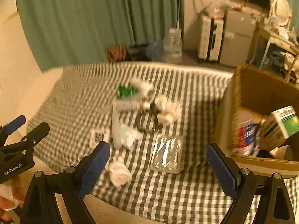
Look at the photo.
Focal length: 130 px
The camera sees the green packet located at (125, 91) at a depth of 0.403 m.
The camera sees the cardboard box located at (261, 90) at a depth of 0.273 m.
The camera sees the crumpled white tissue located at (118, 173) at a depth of 0.247 m.
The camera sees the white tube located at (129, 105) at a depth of 0.382 m.
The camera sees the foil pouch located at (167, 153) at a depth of 0.301 m.
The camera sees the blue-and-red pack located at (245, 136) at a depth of 0.213 m.
